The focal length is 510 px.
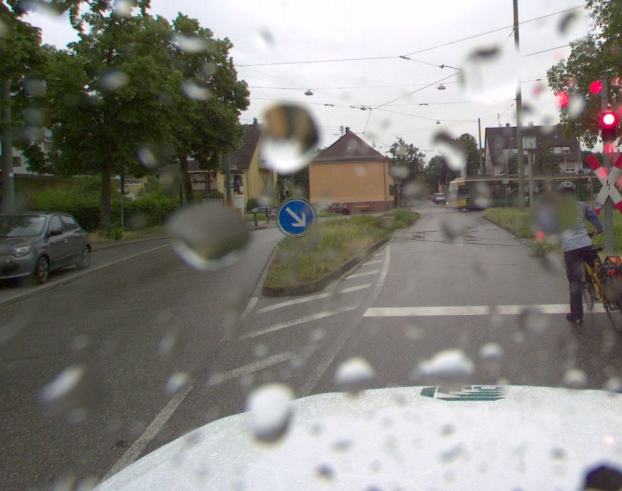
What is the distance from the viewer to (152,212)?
125 feet

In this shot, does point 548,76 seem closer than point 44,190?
Yes

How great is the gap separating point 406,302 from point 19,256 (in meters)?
8.41

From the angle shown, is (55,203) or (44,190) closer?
(55,203)

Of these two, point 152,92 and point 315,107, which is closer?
point 315,107

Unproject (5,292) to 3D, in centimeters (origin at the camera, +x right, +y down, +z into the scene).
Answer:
(-569, 80, 1241)

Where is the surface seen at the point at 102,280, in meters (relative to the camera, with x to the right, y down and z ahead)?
(-4.28, 0.67, 13.16)

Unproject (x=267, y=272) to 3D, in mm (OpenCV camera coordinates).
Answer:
(-643, 457, 10077)

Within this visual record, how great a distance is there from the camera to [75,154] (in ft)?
80.9

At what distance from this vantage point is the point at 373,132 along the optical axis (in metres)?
8.91

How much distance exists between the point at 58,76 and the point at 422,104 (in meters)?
14.3

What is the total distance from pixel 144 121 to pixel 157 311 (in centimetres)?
1710

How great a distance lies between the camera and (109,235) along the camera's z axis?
2531 centimetres

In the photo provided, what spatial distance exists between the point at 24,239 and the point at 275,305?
6520mm

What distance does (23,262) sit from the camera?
41.8 feet

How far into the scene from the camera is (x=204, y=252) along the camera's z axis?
30.3ft

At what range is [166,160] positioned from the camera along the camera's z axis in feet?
103

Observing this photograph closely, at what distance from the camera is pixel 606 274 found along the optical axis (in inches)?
199

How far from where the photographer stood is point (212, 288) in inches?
366

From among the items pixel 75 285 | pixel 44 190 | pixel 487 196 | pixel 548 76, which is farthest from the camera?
pixel 487 196

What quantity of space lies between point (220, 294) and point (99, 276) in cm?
575

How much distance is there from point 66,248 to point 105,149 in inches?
453

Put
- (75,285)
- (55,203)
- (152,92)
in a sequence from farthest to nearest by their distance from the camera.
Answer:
(55,203) → (152,92) → (75,285)
